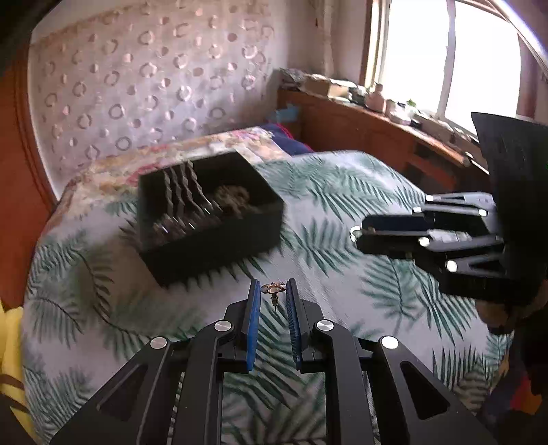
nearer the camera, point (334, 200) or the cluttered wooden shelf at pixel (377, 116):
Point (334, 200).
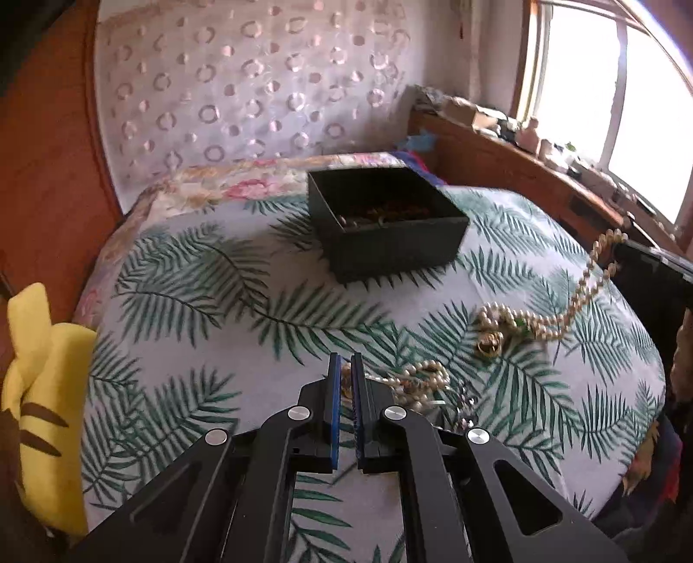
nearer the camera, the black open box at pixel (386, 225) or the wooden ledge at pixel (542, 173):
The black open box.
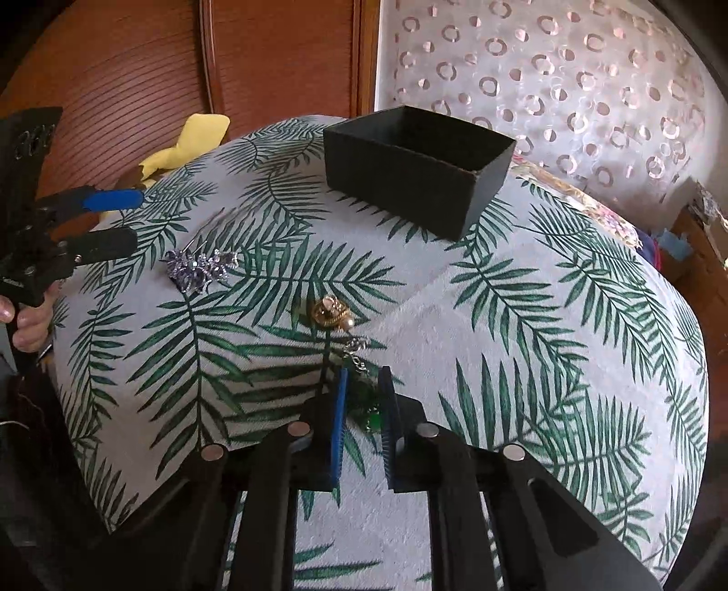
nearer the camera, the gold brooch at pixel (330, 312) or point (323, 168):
The gold brooch at pixel (330, 312).
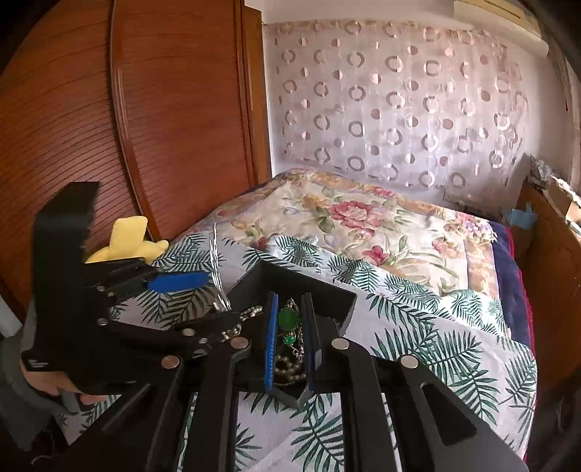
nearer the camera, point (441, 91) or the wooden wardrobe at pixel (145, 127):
The wooden wardrobe at pixel (145, 127).
